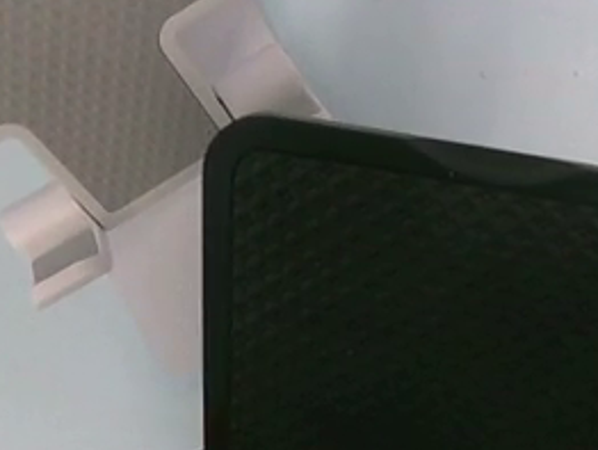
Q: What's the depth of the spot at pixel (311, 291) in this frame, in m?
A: 0.112 m, roughly.
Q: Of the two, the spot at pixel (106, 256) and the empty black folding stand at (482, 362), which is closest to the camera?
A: The empty black folding stand at (482, 362) is in front.
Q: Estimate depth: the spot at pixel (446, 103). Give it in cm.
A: The camera is 23.2 cm from the spot at pixel (446, 103).
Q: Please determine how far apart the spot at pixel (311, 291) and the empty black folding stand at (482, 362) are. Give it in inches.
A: Roughly 0.9 in.
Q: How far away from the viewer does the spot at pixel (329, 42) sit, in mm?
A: Close to 241 mm.
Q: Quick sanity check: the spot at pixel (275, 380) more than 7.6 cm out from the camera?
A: Yes
